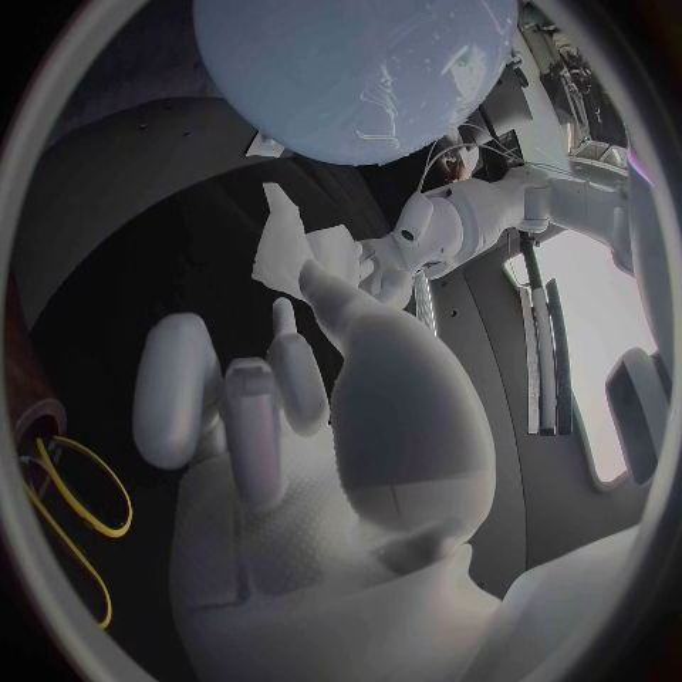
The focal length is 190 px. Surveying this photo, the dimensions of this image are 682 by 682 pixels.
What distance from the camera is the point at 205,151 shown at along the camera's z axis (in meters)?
0.175

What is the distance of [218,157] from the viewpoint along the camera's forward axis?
0.207 metres
